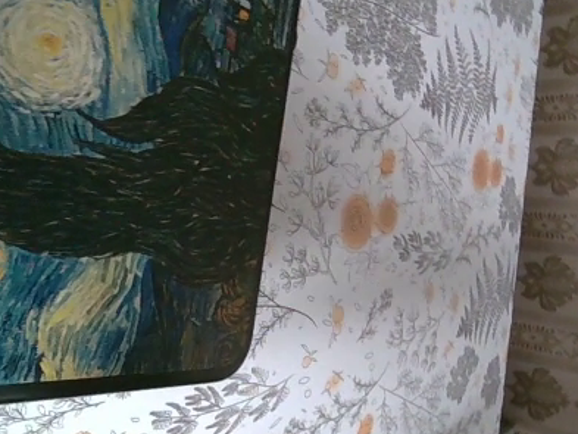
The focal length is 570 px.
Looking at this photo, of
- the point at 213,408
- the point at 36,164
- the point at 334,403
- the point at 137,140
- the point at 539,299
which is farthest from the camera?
the point at 539,299

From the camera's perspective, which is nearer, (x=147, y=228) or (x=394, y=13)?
(x=147, y=228)

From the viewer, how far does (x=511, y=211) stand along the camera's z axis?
63.8cm

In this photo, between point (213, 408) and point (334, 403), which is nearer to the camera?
point (213, 408)

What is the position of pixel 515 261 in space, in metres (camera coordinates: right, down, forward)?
(0.260, 0.052, 0.665)

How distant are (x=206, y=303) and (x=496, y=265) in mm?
506

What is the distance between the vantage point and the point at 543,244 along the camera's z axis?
0.71 m

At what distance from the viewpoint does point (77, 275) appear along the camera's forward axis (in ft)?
0.48

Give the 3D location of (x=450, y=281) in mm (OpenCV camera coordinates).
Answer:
(149, 61, 533)

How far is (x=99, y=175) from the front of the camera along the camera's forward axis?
0.15m

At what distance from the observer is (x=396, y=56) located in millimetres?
426

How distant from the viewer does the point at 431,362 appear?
51.7 centimetres

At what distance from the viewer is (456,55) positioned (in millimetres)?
503

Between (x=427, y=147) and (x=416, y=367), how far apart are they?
0.19 meters

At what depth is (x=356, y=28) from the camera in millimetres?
385

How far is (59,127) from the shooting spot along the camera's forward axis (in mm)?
140

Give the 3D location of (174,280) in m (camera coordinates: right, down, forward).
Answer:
(-0.035, 0.019, 0.171)

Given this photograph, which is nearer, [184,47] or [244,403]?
[184,47]

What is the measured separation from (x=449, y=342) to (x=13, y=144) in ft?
1.58

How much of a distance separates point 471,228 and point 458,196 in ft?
0.16

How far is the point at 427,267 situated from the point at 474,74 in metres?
0.18

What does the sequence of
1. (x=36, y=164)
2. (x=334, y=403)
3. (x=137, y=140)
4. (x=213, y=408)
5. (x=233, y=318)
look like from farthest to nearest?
1. (x=334, y=403)
2. (x=213, y=408)
3. (x=233, y=318)
4. (x=137, y=140)
5. (x=36, y=164)

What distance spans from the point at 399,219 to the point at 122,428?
0.27 meters
